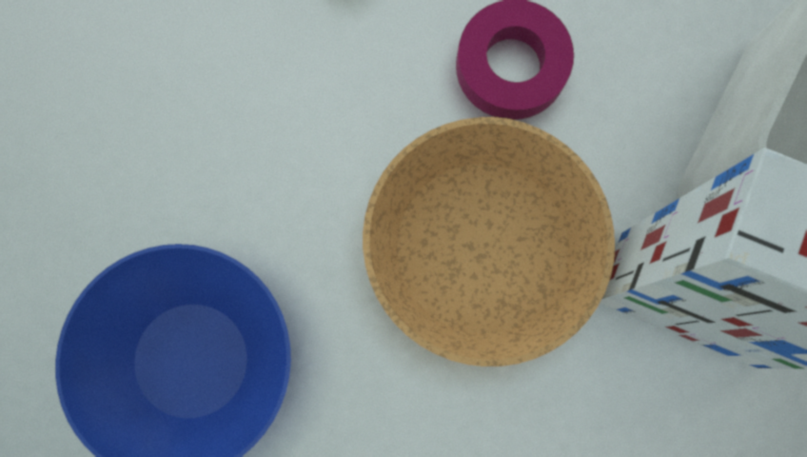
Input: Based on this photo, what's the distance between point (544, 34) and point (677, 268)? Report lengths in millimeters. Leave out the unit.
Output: 182
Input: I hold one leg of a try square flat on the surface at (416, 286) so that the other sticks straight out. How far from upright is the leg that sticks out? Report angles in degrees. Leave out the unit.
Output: 0
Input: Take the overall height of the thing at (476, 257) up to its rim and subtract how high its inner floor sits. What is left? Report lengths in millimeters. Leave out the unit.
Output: 31
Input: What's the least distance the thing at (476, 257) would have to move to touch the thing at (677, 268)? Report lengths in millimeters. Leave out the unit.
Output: 4
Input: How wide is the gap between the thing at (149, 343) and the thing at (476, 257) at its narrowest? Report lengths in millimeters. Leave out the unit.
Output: 46
